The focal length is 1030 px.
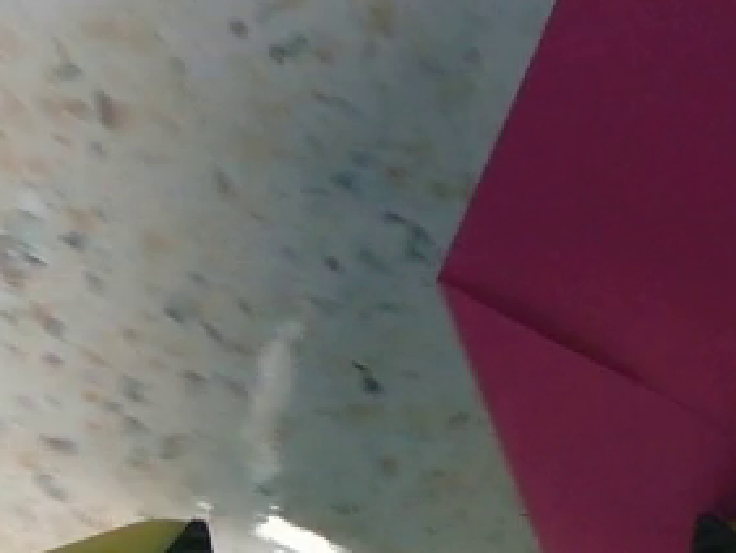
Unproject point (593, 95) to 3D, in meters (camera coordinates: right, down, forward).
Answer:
(0.020, -0.016, 0.088)

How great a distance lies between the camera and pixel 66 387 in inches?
4.64

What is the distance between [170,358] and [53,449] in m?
0.020

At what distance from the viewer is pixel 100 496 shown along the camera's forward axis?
119 mm

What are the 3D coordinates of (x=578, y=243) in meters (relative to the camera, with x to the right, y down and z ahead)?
(0.019, -0.003, 0.092)

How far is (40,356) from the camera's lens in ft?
0.388

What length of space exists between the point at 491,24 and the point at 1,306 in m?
0.065

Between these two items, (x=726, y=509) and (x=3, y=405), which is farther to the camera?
(x=3, y=405)

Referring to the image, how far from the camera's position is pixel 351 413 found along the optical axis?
10.6 centimetres

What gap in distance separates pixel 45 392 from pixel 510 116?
0.063 meters

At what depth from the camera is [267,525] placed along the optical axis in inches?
4.42

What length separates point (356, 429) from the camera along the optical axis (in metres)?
0.106

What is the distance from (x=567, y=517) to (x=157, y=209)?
2.04 inches

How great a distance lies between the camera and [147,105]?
0.349ft

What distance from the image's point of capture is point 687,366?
90 millimetres

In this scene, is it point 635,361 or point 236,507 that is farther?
point 236,507

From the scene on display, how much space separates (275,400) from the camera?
108 millimetres

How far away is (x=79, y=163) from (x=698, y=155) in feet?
0.211

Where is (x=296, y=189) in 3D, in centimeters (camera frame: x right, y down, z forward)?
(-0.7, -0.9, 10.2)

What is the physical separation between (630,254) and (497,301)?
1.4 cm

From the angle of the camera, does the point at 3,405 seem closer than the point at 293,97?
No
